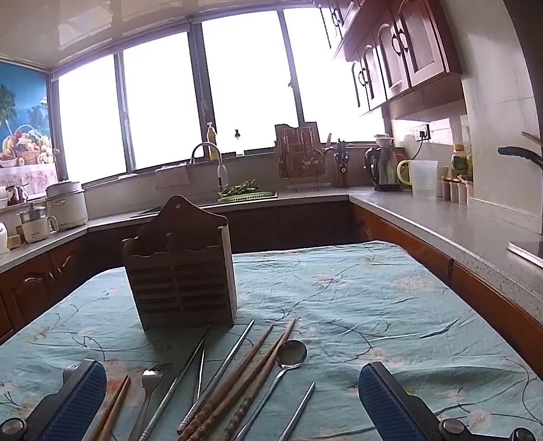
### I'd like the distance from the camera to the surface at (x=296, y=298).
approximately 46.2 cm

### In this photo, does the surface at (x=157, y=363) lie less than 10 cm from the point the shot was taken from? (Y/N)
N

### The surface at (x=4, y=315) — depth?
approximately 79.3 cm

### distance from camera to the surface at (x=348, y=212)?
approximately 143.8 cm

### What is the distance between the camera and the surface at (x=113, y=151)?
approximately 214.5 cm

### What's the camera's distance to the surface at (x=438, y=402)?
approximately 21.1 cm

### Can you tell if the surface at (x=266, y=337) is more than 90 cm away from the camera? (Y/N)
N

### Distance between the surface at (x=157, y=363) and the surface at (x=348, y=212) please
approximately 125.3 cm

